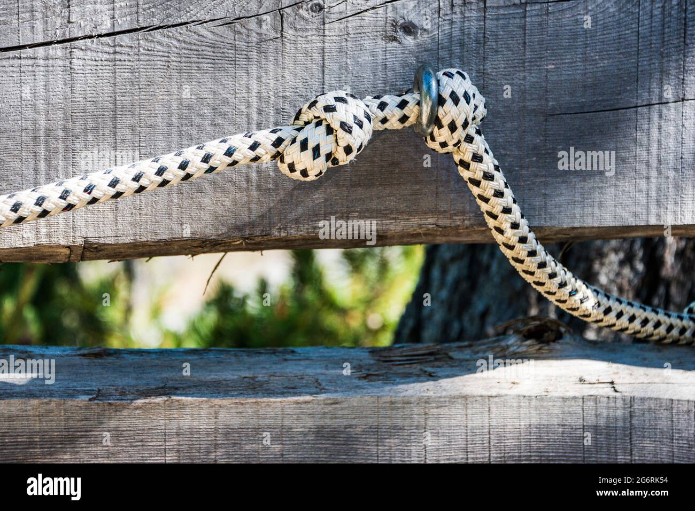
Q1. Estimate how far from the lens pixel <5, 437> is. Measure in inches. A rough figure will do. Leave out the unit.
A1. 18

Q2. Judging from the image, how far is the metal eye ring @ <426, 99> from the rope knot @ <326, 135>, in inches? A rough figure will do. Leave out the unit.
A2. 2

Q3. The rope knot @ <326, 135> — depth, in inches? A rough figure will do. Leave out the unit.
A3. 17

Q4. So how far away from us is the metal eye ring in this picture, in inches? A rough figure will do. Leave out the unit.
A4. 18

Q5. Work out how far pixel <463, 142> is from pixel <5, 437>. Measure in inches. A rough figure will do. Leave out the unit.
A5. 10

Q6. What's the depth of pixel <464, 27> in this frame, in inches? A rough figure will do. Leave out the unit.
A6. 19

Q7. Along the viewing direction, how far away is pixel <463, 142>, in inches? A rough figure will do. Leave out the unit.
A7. 18

